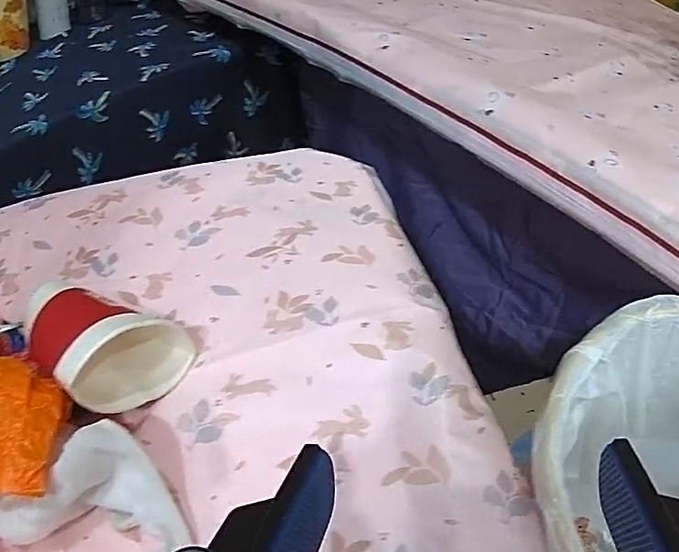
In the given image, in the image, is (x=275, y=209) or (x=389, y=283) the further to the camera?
(x=275, y=209)

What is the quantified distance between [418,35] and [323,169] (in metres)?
0.217

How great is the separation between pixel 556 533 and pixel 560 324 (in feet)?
1.675

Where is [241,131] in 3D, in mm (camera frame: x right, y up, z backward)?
(-151, 211, -808)

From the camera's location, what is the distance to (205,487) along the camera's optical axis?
0.260 metres

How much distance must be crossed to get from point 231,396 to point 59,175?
483 millimetres

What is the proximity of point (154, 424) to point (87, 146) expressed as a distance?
0.479 metres

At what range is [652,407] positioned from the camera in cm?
36.9

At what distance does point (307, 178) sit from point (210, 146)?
1.283 ft

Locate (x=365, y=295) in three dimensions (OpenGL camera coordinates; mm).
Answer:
(16, -12, -343)

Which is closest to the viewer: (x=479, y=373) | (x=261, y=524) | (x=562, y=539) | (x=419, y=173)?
(x=261, y=524)

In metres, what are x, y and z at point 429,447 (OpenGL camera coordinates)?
(0.043, -0.085, -0.270)

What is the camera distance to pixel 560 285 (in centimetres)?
66.0

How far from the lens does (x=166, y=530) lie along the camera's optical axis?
0.244 m

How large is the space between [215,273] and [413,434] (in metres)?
0.170

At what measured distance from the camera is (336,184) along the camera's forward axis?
44.1 centimetres

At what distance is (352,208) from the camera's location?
41.5 cm

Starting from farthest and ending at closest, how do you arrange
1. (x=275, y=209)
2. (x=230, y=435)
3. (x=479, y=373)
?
1. (x=479, y=373)
2. (x=275, y=209)
3. (x=230, y=435)

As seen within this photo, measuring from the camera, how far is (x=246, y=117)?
0.801 metres

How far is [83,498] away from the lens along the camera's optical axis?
23.3 cm

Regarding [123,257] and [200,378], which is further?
[123,257]

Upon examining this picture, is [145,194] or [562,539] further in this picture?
[145,194]

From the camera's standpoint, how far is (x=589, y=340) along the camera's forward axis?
299 millimetres
